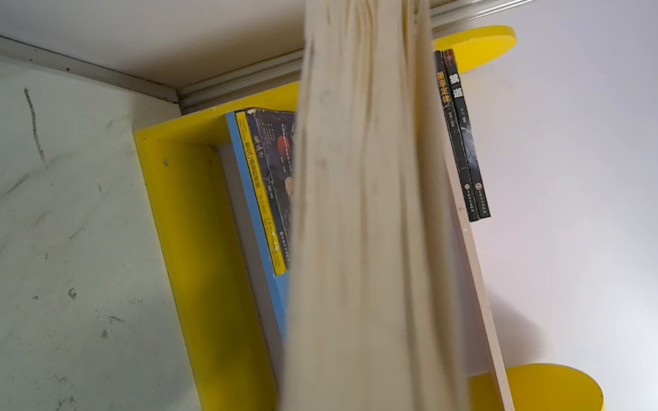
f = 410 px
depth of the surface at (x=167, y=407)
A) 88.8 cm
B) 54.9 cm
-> B
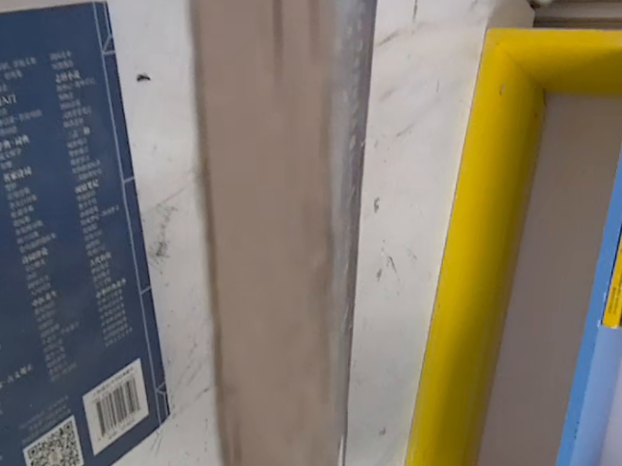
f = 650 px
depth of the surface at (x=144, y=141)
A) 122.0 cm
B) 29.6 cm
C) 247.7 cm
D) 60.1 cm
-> B
